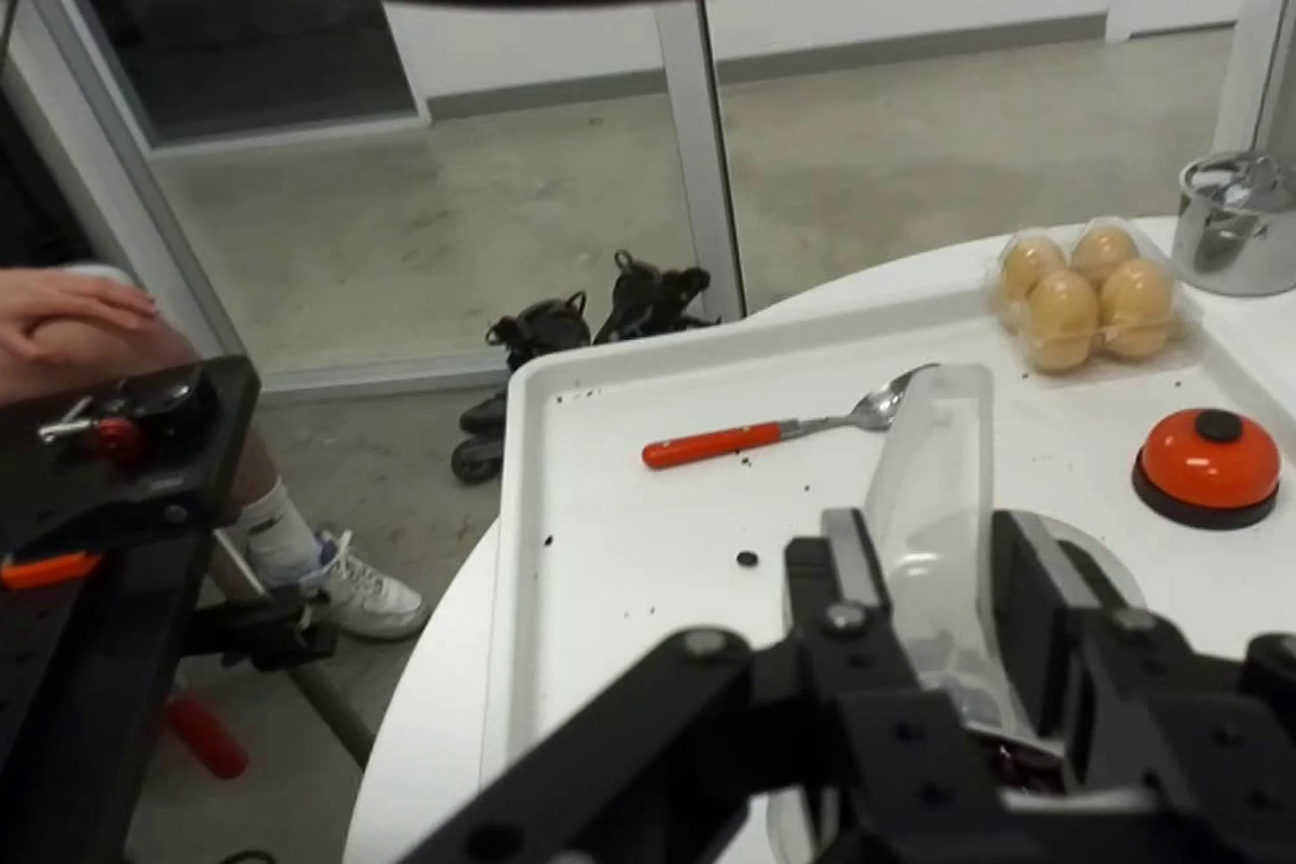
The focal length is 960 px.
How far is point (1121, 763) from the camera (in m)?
0.10
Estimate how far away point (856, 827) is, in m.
0.10
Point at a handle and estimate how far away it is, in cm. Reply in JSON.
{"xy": [682, 450], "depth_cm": 58.9}
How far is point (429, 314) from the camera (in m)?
2.13
